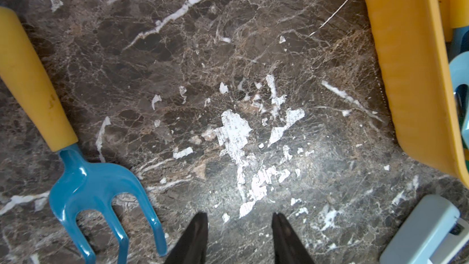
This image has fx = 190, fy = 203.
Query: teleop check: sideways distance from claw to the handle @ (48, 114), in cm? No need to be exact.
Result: Something like 14 centimetres to the left.
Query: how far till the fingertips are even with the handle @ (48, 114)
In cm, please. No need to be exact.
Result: Looks like 7 centimetres.
